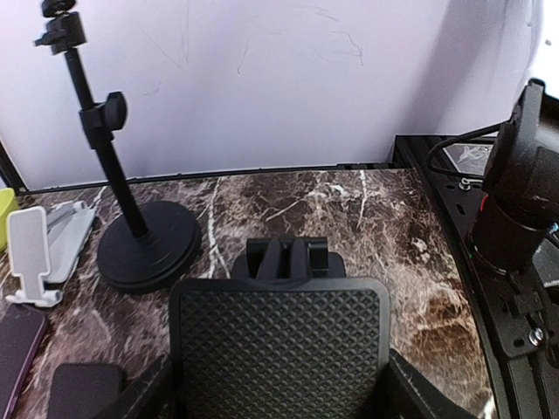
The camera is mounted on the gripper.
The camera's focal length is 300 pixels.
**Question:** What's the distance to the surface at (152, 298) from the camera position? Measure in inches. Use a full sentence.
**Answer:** The estimated depth of the surface at (152, 298) from the camera is 9.4 in.

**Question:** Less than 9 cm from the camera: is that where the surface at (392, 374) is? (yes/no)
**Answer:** yes

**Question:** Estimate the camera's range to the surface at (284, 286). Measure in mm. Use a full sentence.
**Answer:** From the viewpoint of this photo, the surface at (284, 286) is 81 mm away.

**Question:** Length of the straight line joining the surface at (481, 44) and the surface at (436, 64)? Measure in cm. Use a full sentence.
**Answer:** The surface at (481, 44) and the surface at (436, 64) sit about 7.7 cm from each other.

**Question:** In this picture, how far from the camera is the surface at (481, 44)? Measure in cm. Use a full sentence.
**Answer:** The surface at (481, 44) appears at a camera distance of 28.5 cm.

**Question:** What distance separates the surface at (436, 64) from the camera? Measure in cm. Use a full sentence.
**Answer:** The surface at (436, 64) is at a depth of 31.4 cm.

